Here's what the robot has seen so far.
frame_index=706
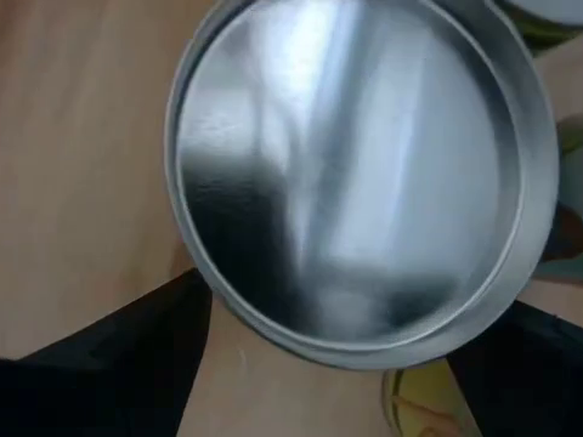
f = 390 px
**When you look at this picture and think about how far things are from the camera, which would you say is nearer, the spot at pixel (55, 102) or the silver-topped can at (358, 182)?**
The silver-topped can at (358, 182)

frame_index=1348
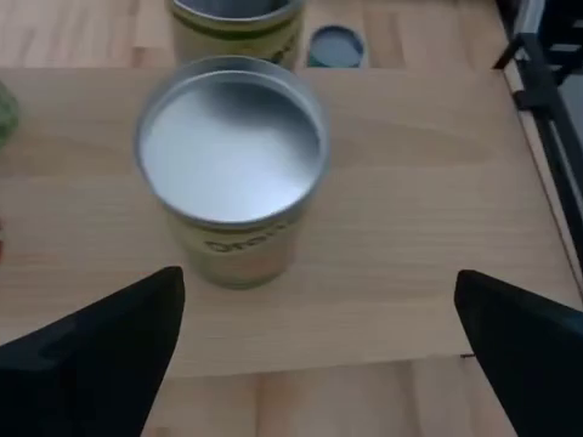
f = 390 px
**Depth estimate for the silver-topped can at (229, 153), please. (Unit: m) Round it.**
0.14m

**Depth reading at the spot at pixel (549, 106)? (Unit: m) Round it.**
0.24m

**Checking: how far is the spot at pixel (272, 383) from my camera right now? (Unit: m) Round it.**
0.33m

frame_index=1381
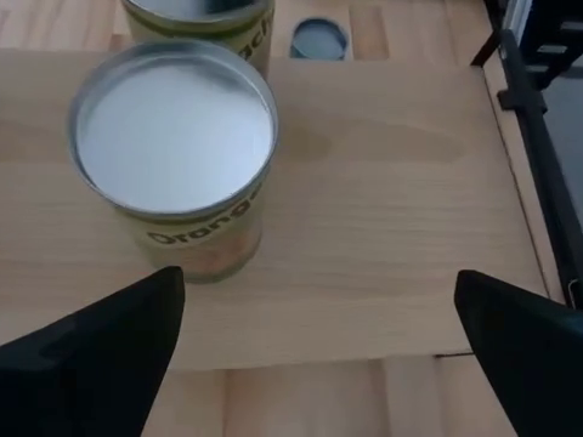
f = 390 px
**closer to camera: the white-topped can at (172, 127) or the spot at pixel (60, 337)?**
The spot at pixel (60, 337)

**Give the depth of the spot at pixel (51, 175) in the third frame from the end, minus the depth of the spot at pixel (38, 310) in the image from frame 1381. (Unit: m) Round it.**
-0.05m

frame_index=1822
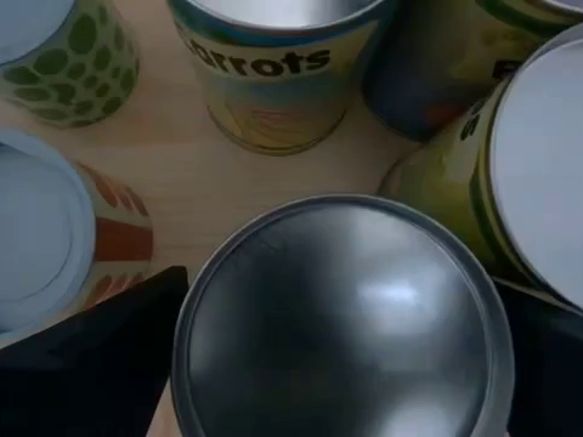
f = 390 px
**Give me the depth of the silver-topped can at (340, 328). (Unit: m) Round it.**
0.08m

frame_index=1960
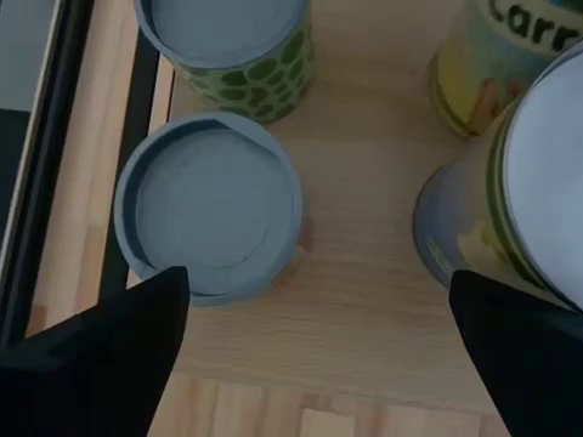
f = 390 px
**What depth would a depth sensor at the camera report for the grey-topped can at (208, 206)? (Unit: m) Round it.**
0.14m

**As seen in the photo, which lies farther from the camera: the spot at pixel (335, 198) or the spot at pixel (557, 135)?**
The spot at pixel (335, 198)

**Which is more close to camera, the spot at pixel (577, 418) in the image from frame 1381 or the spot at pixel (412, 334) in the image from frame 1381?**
The spot at pixel (577, 418) in the image from frame 1381

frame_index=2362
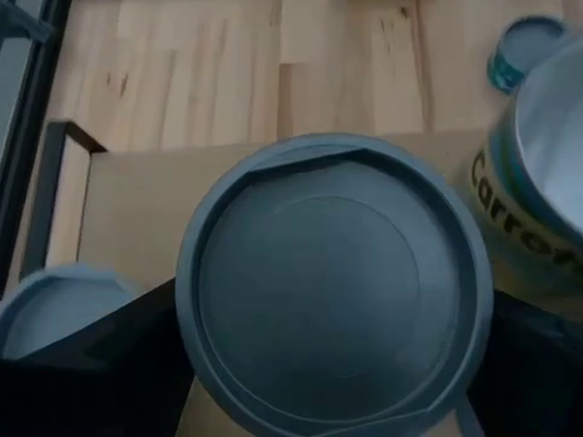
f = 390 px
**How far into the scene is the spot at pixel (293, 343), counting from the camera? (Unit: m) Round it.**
0.08m

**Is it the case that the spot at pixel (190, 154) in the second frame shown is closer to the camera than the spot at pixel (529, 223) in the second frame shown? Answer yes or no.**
Yes

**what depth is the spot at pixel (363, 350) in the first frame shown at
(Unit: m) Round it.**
0.07m

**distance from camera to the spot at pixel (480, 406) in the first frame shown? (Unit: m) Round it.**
0.08m

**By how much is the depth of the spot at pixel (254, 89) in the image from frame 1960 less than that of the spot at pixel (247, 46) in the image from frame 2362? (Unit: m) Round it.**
0.25m

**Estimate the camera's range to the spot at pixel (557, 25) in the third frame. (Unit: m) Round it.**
0.58m

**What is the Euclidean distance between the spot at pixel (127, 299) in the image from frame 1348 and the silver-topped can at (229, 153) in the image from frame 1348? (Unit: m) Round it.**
0.07m

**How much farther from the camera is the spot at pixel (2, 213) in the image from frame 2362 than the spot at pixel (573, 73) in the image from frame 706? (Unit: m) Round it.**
0.17m

